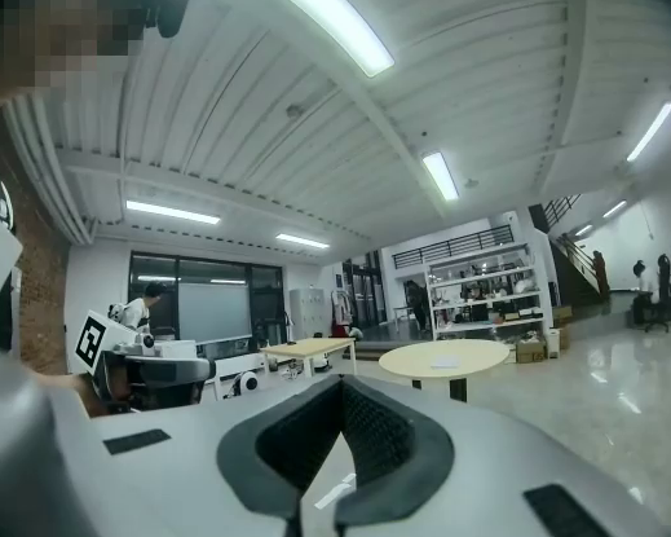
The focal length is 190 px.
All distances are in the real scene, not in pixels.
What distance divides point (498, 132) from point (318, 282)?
5523 mm

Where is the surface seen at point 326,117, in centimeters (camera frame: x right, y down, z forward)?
(-9.5, -143.2, 161.4)

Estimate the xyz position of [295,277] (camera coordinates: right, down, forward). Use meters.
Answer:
(-1.147, 0.254, 5.529)

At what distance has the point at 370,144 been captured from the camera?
1997mm

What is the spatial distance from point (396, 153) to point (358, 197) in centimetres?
104.3

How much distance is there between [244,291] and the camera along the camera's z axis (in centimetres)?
462.7

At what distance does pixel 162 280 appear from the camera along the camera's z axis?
329.4 cm

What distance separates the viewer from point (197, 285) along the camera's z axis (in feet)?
12.54

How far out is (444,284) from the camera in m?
3.36

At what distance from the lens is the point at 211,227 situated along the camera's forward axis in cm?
339.2

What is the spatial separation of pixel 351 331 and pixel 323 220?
3.53 meters

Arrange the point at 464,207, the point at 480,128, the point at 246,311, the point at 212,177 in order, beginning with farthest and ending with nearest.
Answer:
the point at 246,311, the point at 464,207, the point at 212,177, the point at 480,128

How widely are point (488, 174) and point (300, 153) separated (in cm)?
280.3

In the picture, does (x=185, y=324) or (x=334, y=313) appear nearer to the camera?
(x=185, y=324)

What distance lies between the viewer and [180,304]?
3436mm

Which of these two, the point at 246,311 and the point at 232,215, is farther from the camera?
the point at 246,311

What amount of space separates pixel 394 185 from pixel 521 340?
3.16 metres

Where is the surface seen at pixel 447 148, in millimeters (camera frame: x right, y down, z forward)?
(1367, -1510, 2022)

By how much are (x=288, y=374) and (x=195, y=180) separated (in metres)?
3.71

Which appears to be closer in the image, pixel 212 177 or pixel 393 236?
pixel 212 177

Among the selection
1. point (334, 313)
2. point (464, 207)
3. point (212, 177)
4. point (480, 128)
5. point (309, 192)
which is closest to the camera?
point (480, 128)

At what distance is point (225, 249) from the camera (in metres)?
4.20

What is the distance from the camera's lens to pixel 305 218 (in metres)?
3.45
